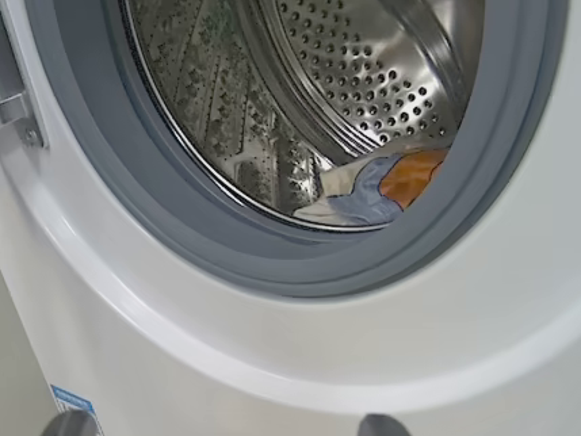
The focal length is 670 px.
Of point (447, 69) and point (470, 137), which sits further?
point (447, 69)

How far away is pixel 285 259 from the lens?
418mm

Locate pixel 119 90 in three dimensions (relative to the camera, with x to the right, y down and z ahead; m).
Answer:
(-0.121, -0.090, 0.473)

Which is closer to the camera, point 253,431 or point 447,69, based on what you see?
point 253,431

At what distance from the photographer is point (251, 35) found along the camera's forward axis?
2.253ft

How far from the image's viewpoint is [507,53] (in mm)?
295

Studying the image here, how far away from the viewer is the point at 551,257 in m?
0.322

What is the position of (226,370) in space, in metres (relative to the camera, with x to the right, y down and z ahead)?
(-0.045, 0.110, 0.466)

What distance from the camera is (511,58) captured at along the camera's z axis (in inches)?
11.61

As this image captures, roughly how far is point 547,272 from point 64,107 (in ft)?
1.046

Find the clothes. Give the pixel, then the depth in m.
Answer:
[383,182], 0.509 m

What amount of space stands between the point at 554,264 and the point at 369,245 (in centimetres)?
9.3

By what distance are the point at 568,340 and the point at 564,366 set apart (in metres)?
0.014

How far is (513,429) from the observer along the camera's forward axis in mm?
351

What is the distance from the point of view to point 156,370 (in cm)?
50.1

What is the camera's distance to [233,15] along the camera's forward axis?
67.0 cm

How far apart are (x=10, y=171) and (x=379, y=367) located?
309mm

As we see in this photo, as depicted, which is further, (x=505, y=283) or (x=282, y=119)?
(x=282, y=119)
